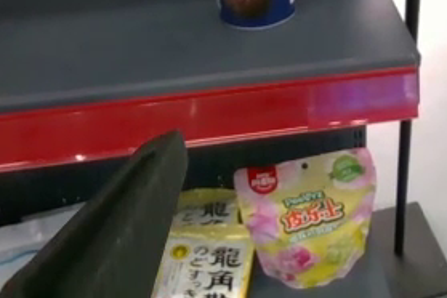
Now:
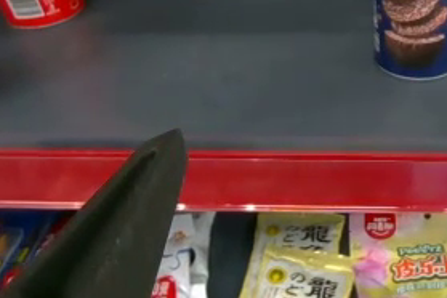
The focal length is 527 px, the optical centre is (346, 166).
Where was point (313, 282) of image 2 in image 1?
[216, 252]
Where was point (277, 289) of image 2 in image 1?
[182, 263]
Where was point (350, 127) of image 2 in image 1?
[198, 71]
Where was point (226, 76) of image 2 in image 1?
[84, 45]
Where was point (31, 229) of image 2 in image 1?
out of view
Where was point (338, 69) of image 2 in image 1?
[188, 29]
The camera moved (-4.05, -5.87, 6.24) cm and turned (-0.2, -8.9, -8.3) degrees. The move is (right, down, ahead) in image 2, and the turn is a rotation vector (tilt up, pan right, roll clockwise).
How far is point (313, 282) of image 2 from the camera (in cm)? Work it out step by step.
Same point in image 1: (216, 252)
Lens distortion: small
With the camera's turn undone = (216, 252) rotated by (0.2, 8.9, 8.3) degrees = (290, 235)
Parallax in y = 235 - 282 = -47 px
Pixels from centre = 235 - 166 = 69 px
Depth = (focal length * move down - pixels from centre * move ahead) / parallax = (527 * (-5.87) - 69 * 6.24) / (-47) = (-3093.49 - 430.56) / (-47) = -3524.05 / (-47) = 75.0 cm
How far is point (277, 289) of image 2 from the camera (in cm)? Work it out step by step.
Same point in image 1: (182, 263)
Lens distortion: small
With the camera's turn undone = (182, 263) rotated by (0.2, 8.9, 8.3) degrees = (257, 240)
Parallax in y = 240 - 289 = -49 px
Pixels from centre = 240 - 166 = 74 px
Depth = (focal length * move down - pixels from centre * move ahead) / parallax = (527 * (-5.87) - 74 * 6.24) / (-49) = (-3093.49 - 461.76) / (-49) = -3555.25 / (-49) = 72.6 cm
